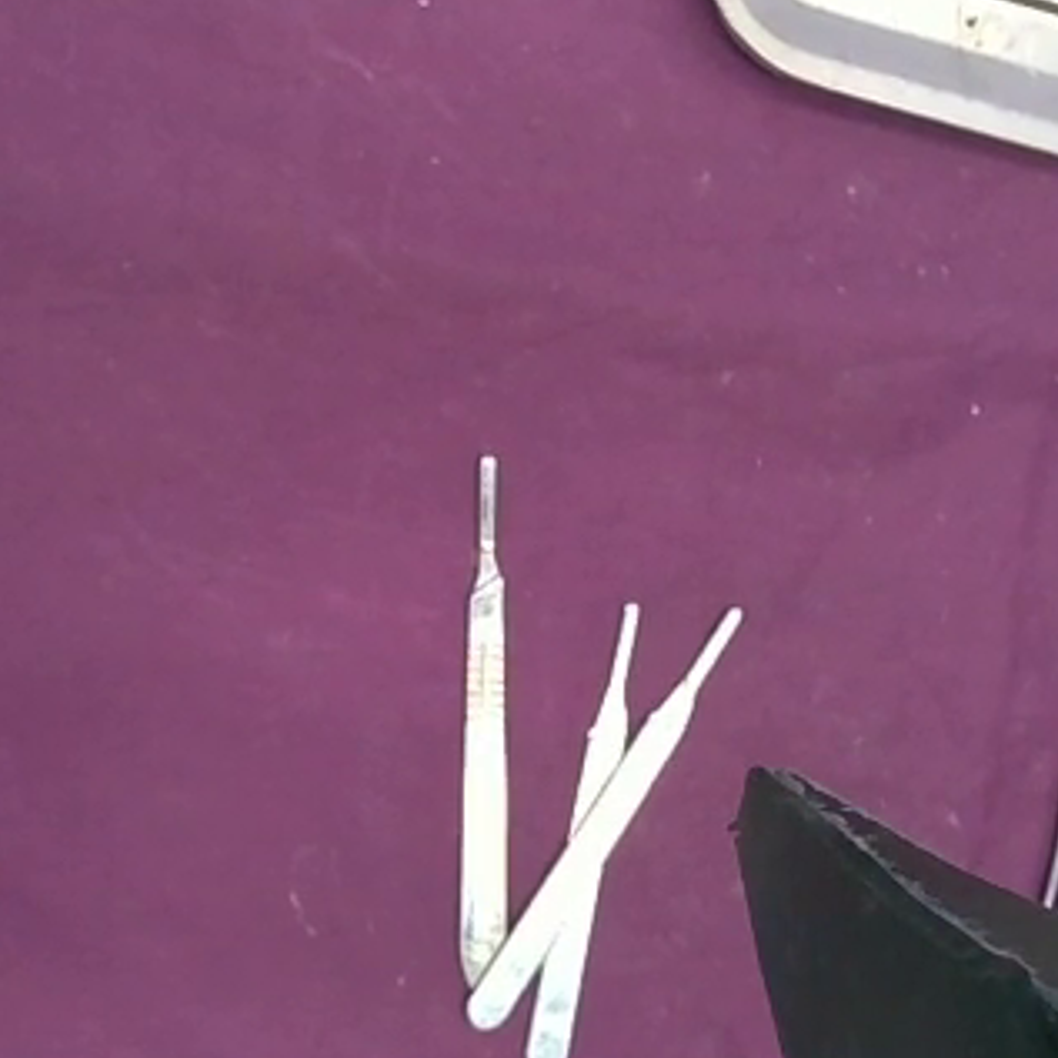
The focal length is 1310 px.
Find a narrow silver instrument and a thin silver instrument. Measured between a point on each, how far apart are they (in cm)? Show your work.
Narrow silver instrument: pixel (488, 592), depth ≈ 32.3 cm
Thin silver instrument: pixel (562, 892), depth ≈ 33.2 cm
Difference across the image ≈ 7.9 cm
Depth difference = 33.2 − 32.3 = 0.9 cm
Straight-line distance = √(difference across the image² + depth difference²) = √(7.9² + 0.9²) = 8.0 cm
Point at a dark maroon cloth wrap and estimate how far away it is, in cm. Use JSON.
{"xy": [288, 141], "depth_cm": 30.8}
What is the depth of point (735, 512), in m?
0.327
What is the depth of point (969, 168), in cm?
32.3
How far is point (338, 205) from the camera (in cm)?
31.0
